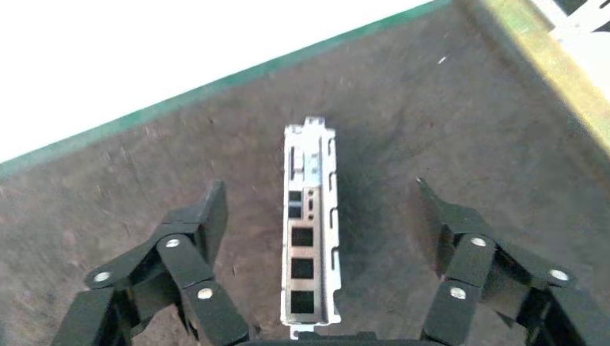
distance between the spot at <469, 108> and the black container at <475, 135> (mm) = 25
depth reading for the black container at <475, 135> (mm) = 284
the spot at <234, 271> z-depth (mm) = 220
